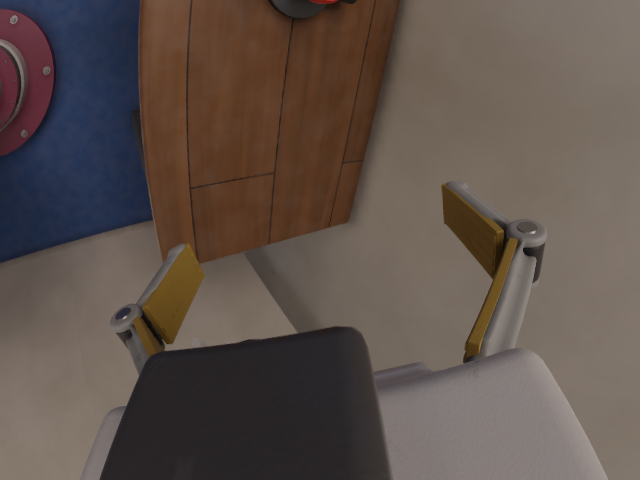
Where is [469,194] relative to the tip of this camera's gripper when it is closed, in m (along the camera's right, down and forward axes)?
(0.075, -0.017, -0.033)

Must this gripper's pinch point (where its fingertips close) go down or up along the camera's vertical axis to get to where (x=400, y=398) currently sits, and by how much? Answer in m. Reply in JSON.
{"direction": "down", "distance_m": 0.031}

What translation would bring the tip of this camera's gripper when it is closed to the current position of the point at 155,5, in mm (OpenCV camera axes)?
(-182, -258, 79)

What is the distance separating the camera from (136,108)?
2.956ft

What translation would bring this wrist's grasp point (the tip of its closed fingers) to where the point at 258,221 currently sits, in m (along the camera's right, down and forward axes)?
(-0.105, -0.028, 0.370)

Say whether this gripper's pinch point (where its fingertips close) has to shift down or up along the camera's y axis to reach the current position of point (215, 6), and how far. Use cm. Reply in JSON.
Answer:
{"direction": "up", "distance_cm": 27.4}

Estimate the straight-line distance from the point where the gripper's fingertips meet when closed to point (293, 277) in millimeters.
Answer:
854

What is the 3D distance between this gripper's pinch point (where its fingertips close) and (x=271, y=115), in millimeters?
322

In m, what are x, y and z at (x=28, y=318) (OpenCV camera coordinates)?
(-0.948, 0.255, 0.696)

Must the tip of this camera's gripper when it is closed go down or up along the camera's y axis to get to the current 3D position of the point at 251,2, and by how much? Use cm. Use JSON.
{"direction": "up", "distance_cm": 29.1}

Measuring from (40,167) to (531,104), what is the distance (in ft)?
4.370

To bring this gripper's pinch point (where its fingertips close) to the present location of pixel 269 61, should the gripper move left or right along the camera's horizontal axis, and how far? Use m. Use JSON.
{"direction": "left", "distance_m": 0.066}

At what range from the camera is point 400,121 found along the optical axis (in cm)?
50.7

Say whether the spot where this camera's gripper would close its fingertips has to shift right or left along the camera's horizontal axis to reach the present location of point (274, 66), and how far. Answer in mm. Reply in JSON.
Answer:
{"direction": "left", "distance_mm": 60}

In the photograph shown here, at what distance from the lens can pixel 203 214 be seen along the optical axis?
468 mm

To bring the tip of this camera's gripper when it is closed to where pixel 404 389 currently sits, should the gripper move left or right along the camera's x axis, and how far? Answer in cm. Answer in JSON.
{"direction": "right", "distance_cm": 1.7}

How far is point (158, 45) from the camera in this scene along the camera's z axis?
285 mm

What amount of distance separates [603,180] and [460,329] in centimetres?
34.4

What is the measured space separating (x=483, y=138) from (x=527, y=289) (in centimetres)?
37.8

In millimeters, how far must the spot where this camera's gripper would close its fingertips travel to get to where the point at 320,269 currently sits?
690
